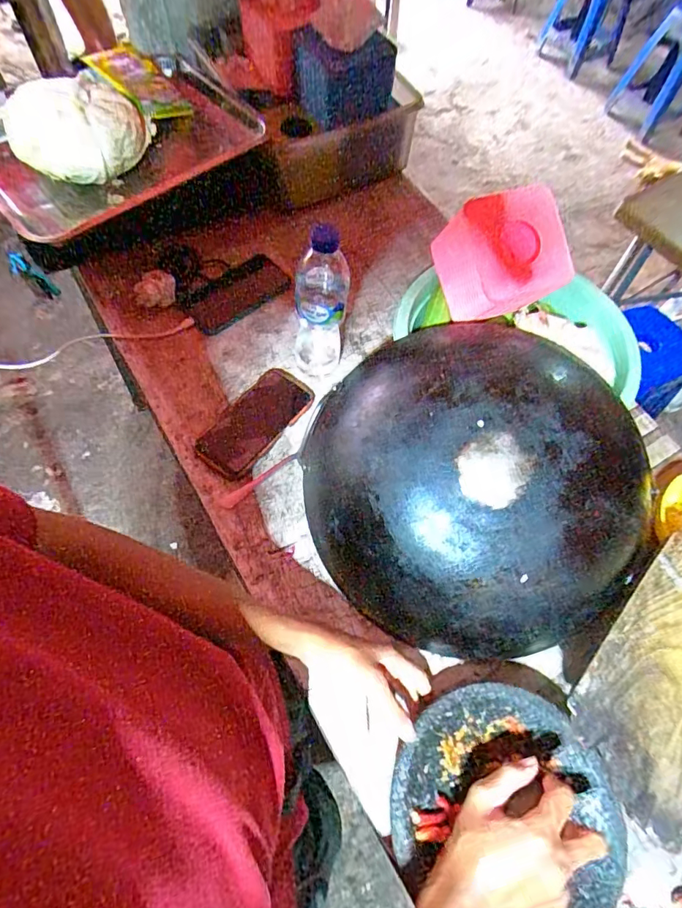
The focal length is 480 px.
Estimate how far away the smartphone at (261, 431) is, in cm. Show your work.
Edges: (297, 377), (211, 469)
True span parallel to the image plane ≈ 16.9 cm
Apparent span = √((297 − 211)² + (469 − 377)²) = 126 px
Depth = focal length × true span ÷ apparent span = 480 × 16.9 ÷ 126 = 64.4 cm
